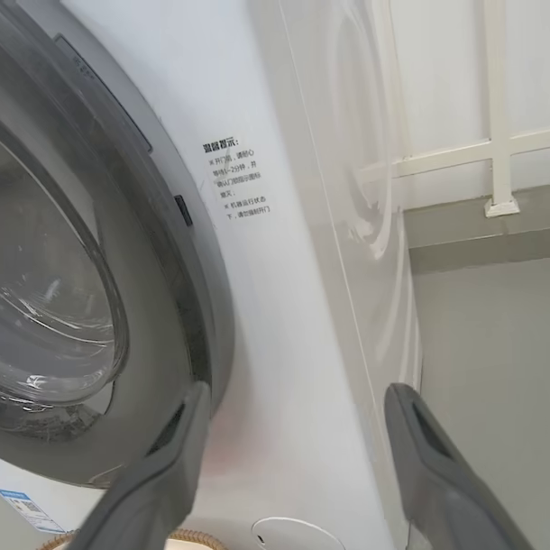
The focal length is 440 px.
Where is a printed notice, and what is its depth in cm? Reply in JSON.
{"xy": [233, 165], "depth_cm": 27.0}
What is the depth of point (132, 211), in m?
0.256
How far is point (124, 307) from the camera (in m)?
0.307
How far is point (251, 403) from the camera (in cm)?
38.6
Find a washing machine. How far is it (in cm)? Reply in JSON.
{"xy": [64, 192], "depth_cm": 26.9}
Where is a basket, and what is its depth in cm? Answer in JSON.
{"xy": [193, 546], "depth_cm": 48.1}
